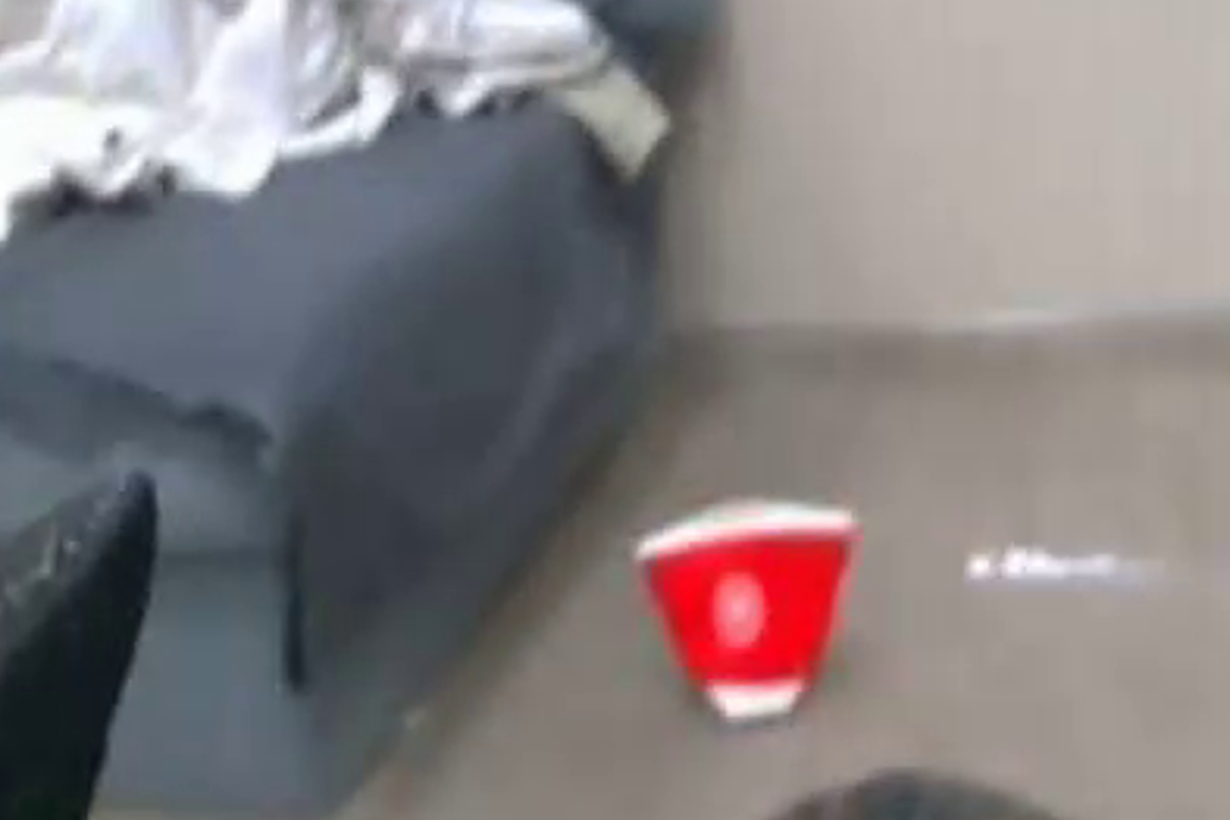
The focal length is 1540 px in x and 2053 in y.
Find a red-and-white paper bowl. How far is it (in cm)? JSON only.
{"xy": [743, 574], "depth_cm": 107.7}
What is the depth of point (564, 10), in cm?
137.6
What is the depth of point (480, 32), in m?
1.32
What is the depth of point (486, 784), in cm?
108.4
